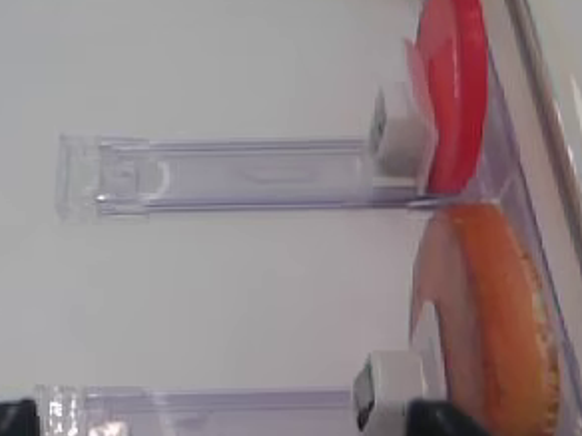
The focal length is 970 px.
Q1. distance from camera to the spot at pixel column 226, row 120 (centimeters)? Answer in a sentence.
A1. It's roughly 41.4 centimeters from the lens.

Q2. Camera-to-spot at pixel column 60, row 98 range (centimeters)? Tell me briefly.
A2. 41.7 centimeters or so.

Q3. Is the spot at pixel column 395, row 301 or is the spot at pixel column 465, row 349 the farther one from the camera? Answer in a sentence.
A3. The spot at pixel column 395, row 301 is deeper.

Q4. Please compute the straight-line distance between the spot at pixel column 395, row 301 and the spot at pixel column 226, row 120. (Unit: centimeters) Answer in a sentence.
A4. That's roughly 10.9 centimeters.

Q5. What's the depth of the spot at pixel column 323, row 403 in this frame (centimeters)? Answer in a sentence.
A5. Its depth is about 34.0 centimeters.

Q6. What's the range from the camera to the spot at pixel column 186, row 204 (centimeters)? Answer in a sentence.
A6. It's 38.7 centimeters away.

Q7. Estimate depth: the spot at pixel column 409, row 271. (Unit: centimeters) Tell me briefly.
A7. Around 37.4 centimeters.

